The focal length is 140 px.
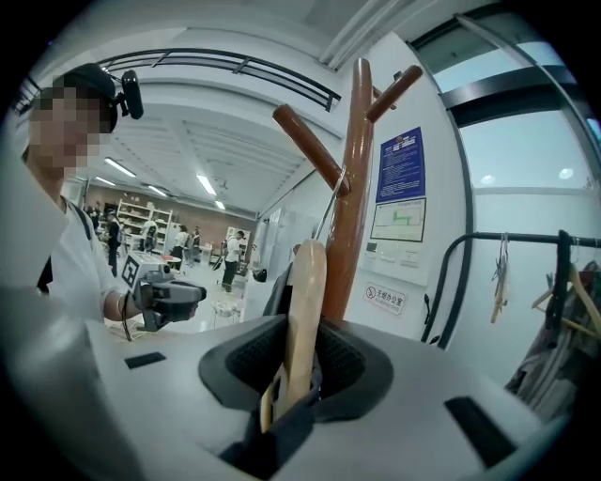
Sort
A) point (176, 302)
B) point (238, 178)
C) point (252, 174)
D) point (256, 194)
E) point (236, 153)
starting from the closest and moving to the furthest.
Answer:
point (176, 302)
point (236, 153)
point (252, 174)
point (238, 178)
point (256, 194)

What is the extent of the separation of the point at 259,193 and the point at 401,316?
13.257ft

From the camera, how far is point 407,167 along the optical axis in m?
0.612

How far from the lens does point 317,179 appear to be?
167.7 cm

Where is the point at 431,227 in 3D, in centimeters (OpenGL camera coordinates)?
(55.3, 6.8, -47.7)

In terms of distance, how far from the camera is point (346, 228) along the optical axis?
0.123m

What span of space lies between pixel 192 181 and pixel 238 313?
406.1cm

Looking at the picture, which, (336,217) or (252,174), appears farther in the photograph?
(252,174)

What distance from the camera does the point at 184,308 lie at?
0.228 metres

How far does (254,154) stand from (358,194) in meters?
2.477

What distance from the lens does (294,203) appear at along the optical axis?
228.6 cm

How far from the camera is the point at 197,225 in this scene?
5336 millimetres

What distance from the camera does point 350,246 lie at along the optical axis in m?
0.120

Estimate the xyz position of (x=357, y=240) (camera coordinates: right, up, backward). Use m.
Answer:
(0.050, 0.002, -0.122)

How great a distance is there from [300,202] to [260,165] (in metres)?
1.115

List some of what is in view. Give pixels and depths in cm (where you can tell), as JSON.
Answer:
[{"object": "rack pole", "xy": [353, 208], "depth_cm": 12.3}, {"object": "hanger", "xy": [304, 301]}]

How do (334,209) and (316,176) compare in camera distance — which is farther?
(316,176)

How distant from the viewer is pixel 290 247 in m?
1.303
